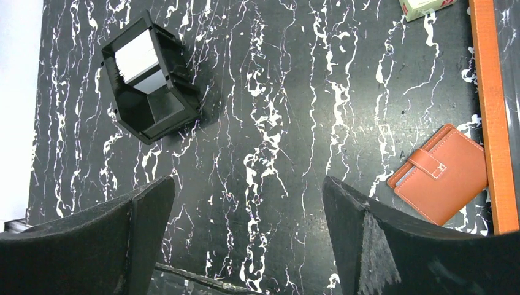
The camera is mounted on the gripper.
Q1. How wide is the brown card holder where the fingers would close on it? [centimeters] Leave out the unit.
A1. 10.4

Q2. how far apart the orange tray located at (489, 110) and the brown card holder located at (444, 175)
[centimeters] Leave out the unit.
A2. 8.5

Q3. camera to the brown card holder distance pls
[centimeters] Leave out the unit.
A3. 31.4

Q4. Camera-to-orange tray range? [centimeters] Leave out the unit.
A4. 29.6

